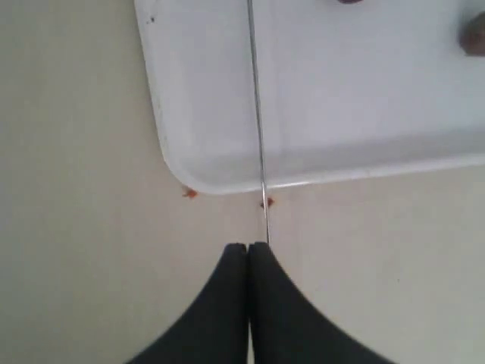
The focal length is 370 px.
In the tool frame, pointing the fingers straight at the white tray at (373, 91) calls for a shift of 7.3 cm right and 4.0 cm up.
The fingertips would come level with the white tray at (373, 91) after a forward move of 10.9 cm.
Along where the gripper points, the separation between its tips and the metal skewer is 10.9 cm.
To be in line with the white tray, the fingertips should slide 7.3 cm right.
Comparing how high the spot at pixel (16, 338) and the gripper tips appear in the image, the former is lower.
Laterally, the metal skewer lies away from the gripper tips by 0.5 cm right.
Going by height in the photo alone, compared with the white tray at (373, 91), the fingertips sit lower.
